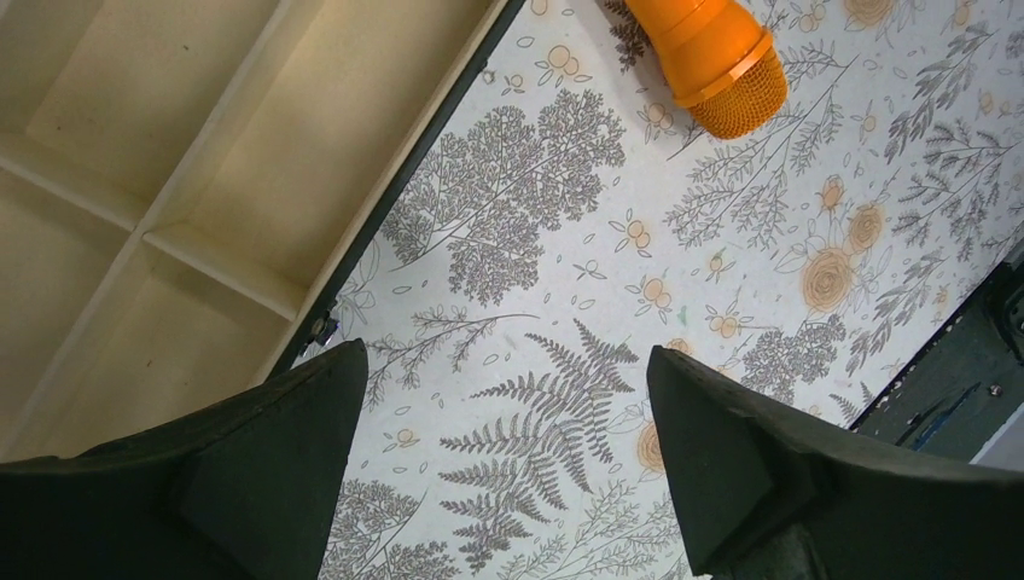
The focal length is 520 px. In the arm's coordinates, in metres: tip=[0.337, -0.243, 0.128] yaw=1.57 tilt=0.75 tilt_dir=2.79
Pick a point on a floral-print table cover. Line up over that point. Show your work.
Floral-print table cover: at (595, 235)
Where the gripper would land: (439, 294)
Error right in the picture ≈ 0.083 m
Error up in the picture ≈ 0.028 m
Picture right, in the arm's axes = (cos(yaw), sin(yaw)) = (cos(1.57), sin(1.57)) = (0.001, 1.000)
Picture up, in the arm's axes = (-sin(yaw), cos(yaw)) = (-1.000, 0.001)
Move = error right · picture right + error up · picture up = 0.083 · (0.001, 1.000) + 0.028 · (-1.000, 0.001) = (-0.028, 0.083) m
New position = tip + move = (0.337, -0.243) + (-0.028, 0.083) = (0.309, -0.160) m
Distance to move = √((-0.028)² + 0.083²) = 0.088 m
Lined up before moving (within 0.02 m)? 0.088 ≥ 0.02, so no
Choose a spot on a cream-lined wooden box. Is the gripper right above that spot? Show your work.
Cream-lined wooden box: at (215, 120)
Where the gripper would land: (439, 294)
Error right in the picture ≈ -0.083 m
Error up in the picture ≈ 0.072 m
Picture right, in the arm's axes = (cos(yaw), sin(yaw)) = (cos(1.57), sin(1.57)) = (0.001, 1.000)
Picture up, in the arm's axes = (-sin(yaw), cos(yaw)) = (-1.000, 0.001)
Move = error right · picture right + error up · picture up = -0.083 · (0.001, 1.000) + 0.072 · (-1.000, 0.001) = (-0.072, -0.083) m
New position = tip + move = (0.337, -0.243) + (-0.072, -0.083) = (0.265, -0.326) m
Distance to move = √((-0.072)² + (-0.083)²) = 0.110 m
Lined up (within 0.02 m)? 0.110 ≥ 0.02, so no
